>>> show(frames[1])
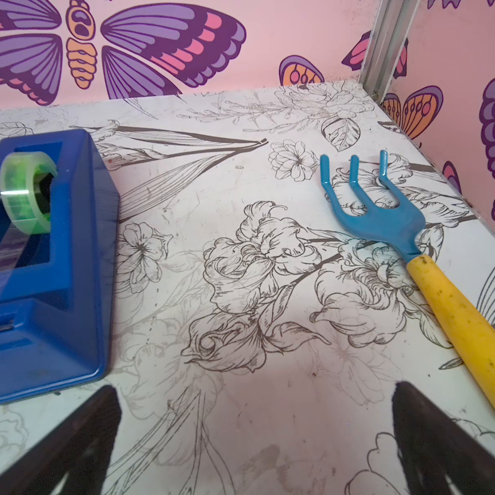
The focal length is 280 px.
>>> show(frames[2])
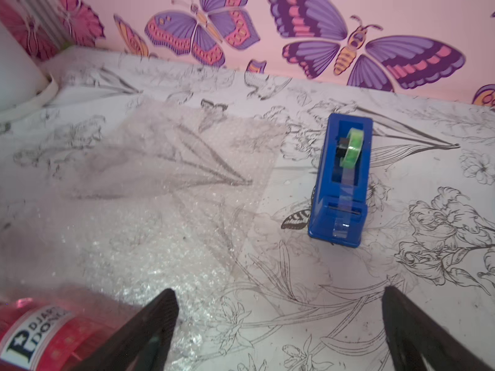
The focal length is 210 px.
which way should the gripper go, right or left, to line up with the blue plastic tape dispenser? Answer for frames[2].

Right

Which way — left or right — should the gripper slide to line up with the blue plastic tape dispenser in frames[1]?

Left

